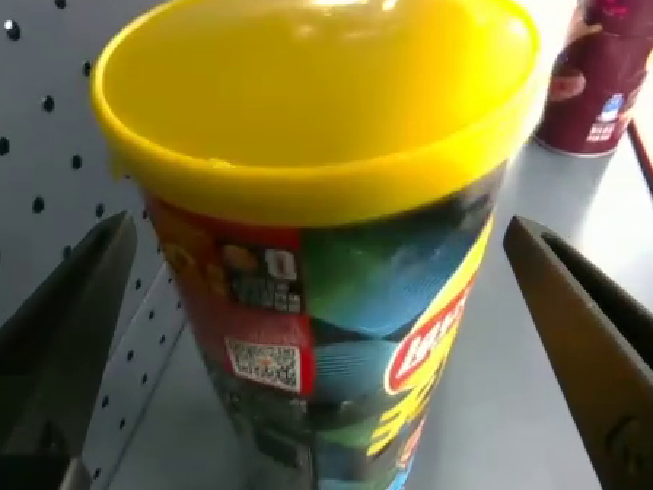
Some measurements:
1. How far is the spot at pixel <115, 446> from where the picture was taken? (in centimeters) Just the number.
21.8
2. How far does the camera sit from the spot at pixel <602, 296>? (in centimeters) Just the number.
10.1
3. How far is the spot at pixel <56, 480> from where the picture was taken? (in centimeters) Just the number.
5.8
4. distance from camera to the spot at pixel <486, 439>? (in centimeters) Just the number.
23.2
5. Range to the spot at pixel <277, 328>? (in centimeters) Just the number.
8.3
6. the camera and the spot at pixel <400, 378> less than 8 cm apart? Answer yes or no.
No
